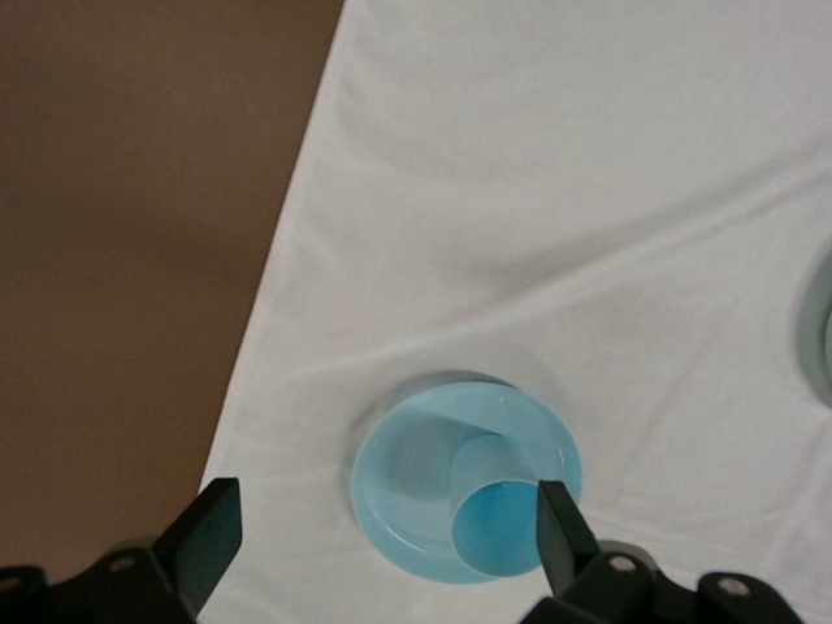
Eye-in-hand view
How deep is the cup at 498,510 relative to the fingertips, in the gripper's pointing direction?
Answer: 8.3in.
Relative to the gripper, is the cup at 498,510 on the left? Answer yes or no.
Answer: No.
